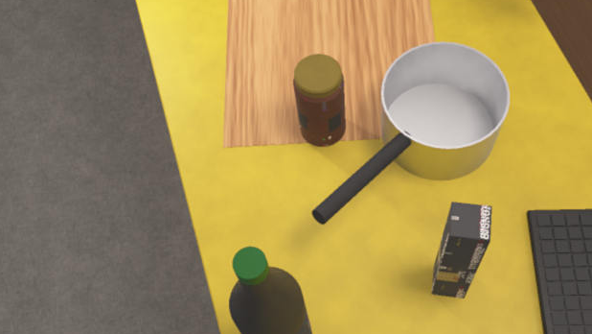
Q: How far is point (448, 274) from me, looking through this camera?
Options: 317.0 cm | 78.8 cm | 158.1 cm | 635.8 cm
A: 78.8 cm
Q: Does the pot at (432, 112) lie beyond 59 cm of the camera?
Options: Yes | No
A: Yes
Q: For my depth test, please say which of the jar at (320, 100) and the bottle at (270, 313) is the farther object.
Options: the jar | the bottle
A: the jar
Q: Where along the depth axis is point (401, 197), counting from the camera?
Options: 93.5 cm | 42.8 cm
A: 93.5 cm
